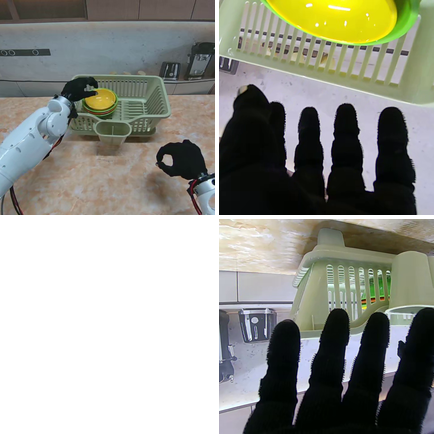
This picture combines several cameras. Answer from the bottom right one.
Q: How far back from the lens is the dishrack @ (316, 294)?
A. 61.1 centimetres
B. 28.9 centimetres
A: B
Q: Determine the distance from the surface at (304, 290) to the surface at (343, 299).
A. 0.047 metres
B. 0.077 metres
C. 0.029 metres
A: B
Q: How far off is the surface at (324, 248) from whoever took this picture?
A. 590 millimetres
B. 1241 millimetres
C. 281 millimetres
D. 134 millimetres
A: C
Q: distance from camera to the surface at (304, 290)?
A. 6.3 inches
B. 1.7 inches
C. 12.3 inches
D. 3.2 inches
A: C
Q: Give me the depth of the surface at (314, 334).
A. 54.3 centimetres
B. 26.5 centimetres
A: B
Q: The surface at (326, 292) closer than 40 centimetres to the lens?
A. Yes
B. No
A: A
